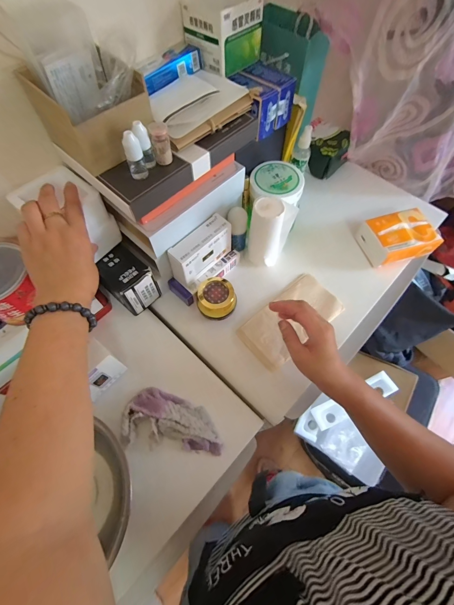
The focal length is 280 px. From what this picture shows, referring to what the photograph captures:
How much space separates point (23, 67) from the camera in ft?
1.005

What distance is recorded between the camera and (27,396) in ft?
0.811

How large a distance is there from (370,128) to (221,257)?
334 millimetres

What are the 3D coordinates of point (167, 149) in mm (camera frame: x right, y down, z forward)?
(-73, -187, 344)

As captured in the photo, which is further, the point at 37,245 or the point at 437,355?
the point at 437,355

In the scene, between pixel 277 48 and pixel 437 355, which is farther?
pixel 437 355

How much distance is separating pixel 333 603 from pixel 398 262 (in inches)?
20.30

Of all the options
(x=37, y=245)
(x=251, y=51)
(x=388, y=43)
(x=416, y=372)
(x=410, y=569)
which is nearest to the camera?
(x=410, y=569)

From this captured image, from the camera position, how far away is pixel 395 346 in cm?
104.8

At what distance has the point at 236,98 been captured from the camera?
387 mm

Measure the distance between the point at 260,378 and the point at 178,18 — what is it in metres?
0.540

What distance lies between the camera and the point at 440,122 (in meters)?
0.476

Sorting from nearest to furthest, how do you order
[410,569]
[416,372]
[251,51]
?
[410,569], [251,51], [416,372]

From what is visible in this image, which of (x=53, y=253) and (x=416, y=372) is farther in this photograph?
(x=416, y=372)

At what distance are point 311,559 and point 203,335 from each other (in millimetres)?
329

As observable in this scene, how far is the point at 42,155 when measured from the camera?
0.379 metres

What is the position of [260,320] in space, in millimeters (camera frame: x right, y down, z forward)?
(59, 31, 489)

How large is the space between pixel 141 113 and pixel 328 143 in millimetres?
427

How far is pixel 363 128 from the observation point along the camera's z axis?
0.486 metres

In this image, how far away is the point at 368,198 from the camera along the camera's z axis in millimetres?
643

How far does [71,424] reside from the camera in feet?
0.838

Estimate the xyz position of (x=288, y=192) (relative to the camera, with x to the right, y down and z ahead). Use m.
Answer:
(0.107, -0.189, 0.486)

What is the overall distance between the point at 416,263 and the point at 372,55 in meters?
0.374
